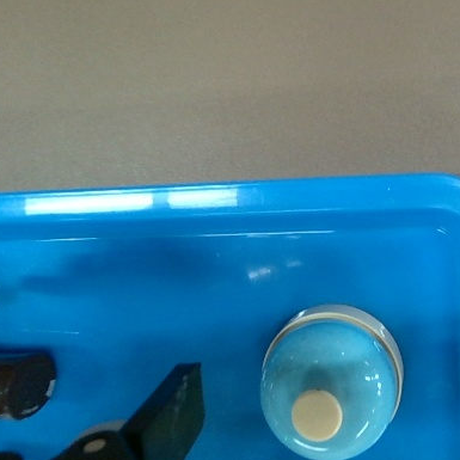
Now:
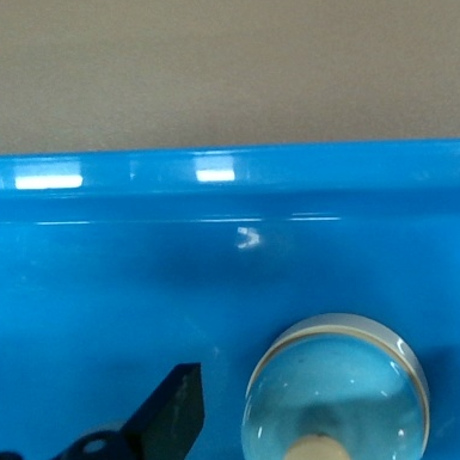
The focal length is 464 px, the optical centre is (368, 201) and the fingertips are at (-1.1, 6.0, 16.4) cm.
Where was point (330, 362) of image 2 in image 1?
[326, 340]
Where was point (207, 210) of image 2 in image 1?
[228, 228]
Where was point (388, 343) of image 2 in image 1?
[371, 326]
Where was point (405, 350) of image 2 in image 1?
[385, 333]
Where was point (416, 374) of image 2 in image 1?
[392, 350]
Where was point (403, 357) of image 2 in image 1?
[382, 338]
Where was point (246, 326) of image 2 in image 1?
[260, 316]
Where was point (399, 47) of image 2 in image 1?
[375, 99]
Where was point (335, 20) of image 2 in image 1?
[326, 80]
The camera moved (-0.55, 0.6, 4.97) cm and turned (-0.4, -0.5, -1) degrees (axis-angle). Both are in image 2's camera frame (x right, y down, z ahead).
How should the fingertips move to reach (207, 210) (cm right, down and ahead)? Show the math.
Match in image 1: (228, 228)
Lens distortion: small
Without the rotation = (228, 228) rotated by (0.4, 0.5, 1) degrees = (232, 222)
Shift in x = 232 − 207 = 25 px
Pixels from centre = 232 − 368 = -136 px
Depth = (focal length × move right − pixels from centre × move ahead) ÷ shift = (464 × (-0.55) − (-136) × 4.97) ÷ 25 = (-255.2 − (-675.92)) ÷ 25 = 420.72 ÷ 25 = 16.8 cm
Right of the camera = (x − centre x) × depth ÷ focal length = (207 − 368) × 16.8 ÷ 464 = -5.8 cm
Down from the camera = (y − centre y) × depth ÷ focal length = (210 − 201) × 16.8 ÷ 464 = 0.3 cm
Offset = (right, down, depth) − fingertips = (-5.8, 0.3, 16.8) − (-1.1, 6.0, 16.4) = (-4.7, -5.7, 0.4) cm
If I closed now, would that point be between the fingertips? no
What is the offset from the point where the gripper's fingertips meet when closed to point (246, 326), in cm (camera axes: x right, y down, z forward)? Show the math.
Match in image 1: (260, 316)
Lens distortion: small
Without the rotation = (260, 316) rotated by (0.4, 0.5, 1) degrees = (262, 310)
Shift in x = 262 − 246 = 16 px
Pixels from centre = 262 − 368 = -106 px
Depth = (focal length × move right − pixels from centre × move ahead) ÷ shift = (464 × (-0.55) − (-106) × 4.97) ÷ 16 = (-255.2 − (-526.82)) ÷ 16 = 271.62 ÷ 16 = 17.0 cm
Right of the camera = (x − centre x) × depth ÷ focal length = (246 − 368) × 17.0 ÷ 464 = -4.5 cm
Down from the camera = (y − centre y) × depth ÷ focal length = (326 − 201) × 17.0 ÷ 464 = 4.6 cm
Offset = (right, down, depth) − fingertips = (-4.5, 4.6, 17.0) − (-1.1, 6.0, 16.4) = (-3.4, -1.4, 0.6) cm
If I closed now, would that point be between the fingertips? maybe
